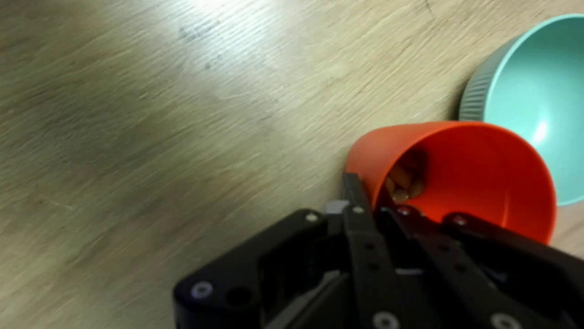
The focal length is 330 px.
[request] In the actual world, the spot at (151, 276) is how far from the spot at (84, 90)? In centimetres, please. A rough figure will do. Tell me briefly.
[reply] approx 17cm
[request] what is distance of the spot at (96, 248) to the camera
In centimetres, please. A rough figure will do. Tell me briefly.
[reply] Roughly 29cm from the viewpoint.
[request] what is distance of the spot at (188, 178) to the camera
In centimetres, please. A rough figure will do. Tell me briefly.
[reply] Roughly 30cm from the viewpoint.
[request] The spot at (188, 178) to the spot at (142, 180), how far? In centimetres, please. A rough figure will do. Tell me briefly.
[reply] Best guess: 4cm.
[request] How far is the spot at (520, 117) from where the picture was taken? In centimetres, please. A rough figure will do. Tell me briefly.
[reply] 34cm.
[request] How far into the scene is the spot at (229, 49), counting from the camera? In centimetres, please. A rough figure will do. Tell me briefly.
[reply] Roughly 29cm from the viewpoint.
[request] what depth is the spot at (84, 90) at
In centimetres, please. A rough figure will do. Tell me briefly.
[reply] It's about 27cm away.
